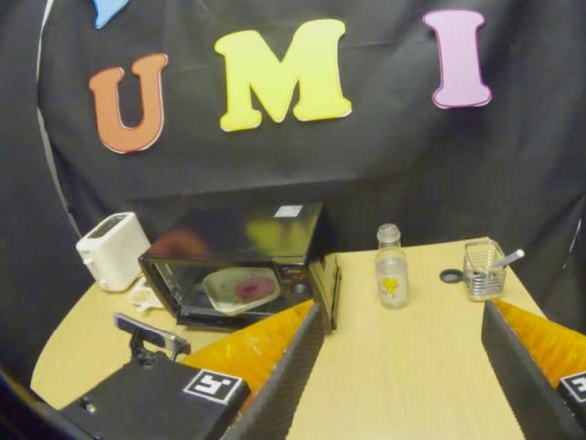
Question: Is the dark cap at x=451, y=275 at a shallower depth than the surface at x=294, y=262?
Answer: nope

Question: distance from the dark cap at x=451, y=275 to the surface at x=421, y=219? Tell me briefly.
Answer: 26.7 centimeters or so.

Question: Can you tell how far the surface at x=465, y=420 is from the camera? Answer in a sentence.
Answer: Its depth is about 30.7 centimeters.

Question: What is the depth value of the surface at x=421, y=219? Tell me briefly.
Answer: 82.8 centimeters.

